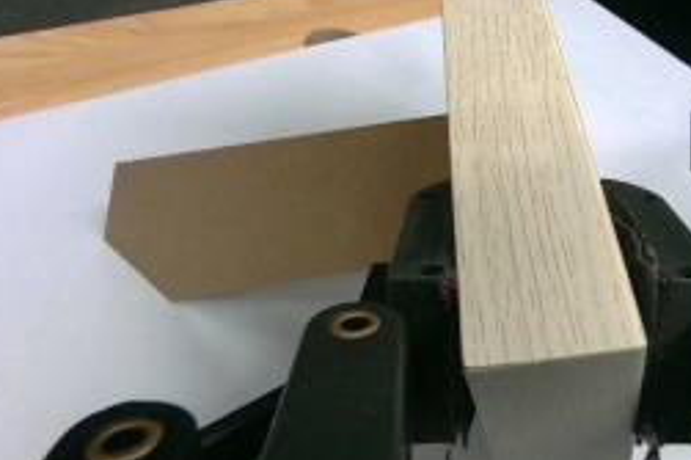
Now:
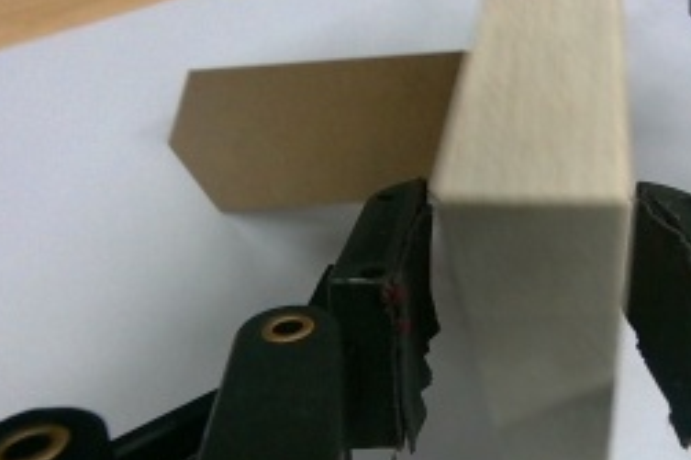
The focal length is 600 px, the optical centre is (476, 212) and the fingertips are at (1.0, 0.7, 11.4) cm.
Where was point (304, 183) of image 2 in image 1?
[256, 266]
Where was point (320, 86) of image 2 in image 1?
[261, 168]
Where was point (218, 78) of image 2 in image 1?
[148, 168]
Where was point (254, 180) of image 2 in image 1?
[202, 267]
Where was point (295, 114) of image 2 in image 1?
[237, 197]
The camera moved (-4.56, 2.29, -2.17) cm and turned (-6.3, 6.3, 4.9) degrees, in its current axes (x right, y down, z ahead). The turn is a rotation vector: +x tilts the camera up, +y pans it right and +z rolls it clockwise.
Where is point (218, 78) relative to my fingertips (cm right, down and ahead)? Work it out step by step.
Match in image 1: (148, 168)
Lens distortion: small
Corrected for the turn = (148, 168) rotated by (6.3, -6.3, -4.9) degrees = (46, 129)
Disparity in x = 46 - 218 = -172 px
Pixels from centre = 46 - 476 = -430 px
Depth = (focal length × move right - pixels from centre × move ahead) / disparity = (600 × (-4.56) - (-430) × (-2.17)) / (-172) = (-2736 - 933.1) / (-172) = -3669.1 / (-172) = 21.3 cm
Right of the camera = (x - centre x) × depth / focal length = (218 - 476) × 21.3 / 600 = -9.2 cm
Down from the camera = (y - centre y) × depth / focal length = (78 - 212) × 21.3 / 600 = -4.8 cm
From the fingertips = (right, down, depth) - fingertips = (-9.2, -4.8, 21.3) - (1.0, 0.7, 11.4) = (-10.2, -5.5, 9.9) cm
Between the fingers? no
